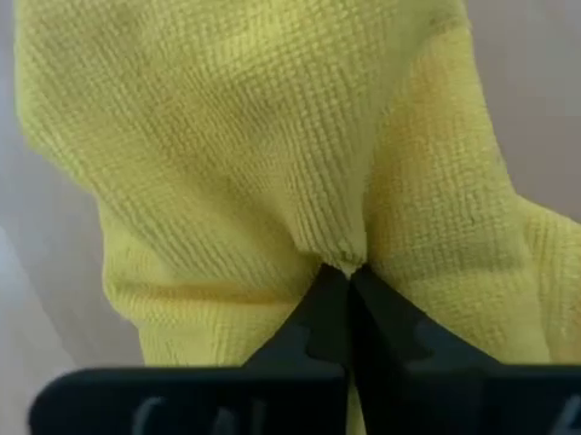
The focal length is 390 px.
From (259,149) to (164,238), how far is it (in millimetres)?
32

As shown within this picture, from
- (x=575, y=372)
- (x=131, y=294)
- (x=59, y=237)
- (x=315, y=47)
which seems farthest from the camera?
(x=59, y=237)

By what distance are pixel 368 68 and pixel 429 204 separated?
3.3 cm

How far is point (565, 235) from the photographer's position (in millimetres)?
94

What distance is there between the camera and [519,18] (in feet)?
0.338

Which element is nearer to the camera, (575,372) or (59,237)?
(575,372)

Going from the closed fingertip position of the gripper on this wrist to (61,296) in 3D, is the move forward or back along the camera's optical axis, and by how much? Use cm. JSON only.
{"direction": "forward", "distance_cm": 4.1}

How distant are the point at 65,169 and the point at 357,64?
6.9 cm

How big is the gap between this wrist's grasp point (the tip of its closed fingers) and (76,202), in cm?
10.4

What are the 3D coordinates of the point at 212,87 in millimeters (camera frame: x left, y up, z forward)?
(16, 28, 85)

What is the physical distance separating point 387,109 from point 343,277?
0.040m

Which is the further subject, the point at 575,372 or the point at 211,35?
the point at 211,35

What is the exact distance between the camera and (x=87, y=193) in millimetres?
145

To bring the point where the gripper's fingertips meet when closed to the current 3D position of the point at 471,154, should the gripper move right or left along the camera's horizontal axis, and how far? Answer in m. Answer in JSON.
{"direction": "right", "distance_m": 0.023}

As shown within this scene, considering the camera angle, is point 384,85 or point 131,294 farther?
point 131,294

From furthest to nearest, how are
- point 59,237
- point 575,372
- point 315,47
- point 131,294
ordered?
1. point 59,237
2. point 131,294
3. point 315,47
4. point 575,372

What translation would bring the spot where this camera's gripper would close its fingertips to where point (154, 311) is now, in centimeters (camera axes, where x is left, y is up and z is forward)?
(5.4, -0.7, 0.1)

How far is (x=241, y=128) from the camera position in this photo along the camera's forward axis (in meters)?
0.087

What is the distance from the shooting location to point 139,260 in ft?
0.356

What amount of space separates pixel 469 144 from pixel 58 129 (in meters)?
0.091

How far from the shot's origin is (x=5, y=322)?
156mm

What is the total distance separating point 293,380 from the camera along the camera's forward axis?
3.5cm

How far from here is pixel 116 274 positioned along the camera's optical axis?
11.4 cm

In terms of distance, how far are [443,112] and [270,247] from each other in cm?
5.1

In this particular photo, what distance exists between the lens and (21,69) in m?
0.089

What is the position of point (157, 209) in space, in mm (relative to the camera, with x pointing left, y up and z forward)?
(31, 2, 94)

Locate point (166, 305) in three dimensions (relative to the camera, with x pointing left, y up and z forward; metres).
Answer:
(0.033, -0.024, 0.108)
